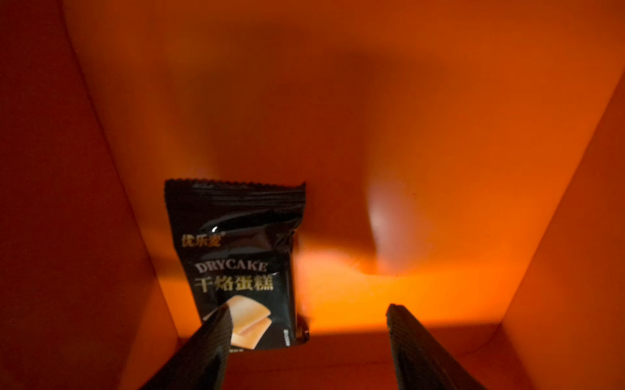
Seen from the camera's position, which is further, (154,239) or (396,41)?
(154,239)

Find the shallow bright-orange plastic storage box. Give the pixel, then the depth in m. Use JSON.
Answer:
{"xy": [51, 202], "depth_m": 0.058}

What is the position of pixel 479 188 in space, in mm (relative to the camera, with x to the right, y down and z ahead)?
(72, -2, 93)

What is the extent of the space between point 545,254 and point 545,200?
0.029m

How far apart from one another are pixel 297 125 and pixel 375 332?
0.118m

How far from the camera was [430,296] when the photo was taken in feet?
0.388

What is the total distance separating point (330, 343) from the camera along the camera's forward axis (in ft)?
0.422

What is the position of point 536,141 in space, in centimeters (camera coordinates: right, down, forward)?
(9.0, -1.9, 8.7)

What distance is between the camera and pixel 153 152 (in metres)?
0.080

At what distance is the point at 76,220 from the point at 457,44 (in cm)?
12.8

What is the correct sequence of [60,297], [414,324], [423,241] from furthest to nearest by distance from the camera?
[423,241], [414,324], [60,297]

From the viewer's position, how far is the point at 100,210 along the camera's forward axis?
7.2cm

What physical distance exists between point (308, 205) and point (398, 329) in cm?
5.8

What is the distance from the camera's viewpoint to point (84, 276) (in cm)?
6.5

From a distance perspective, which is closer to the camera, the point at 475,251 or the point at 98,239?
the point at 98,239

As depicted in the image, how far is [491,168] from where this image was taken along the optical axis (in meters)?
0.090

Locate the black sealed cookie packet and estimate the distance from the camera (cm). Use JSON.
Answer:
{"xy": [236, 257], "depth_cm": 8.3}

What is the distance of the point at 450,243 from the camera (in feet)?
0.343

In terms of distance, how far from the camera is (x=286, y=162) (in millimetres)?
84
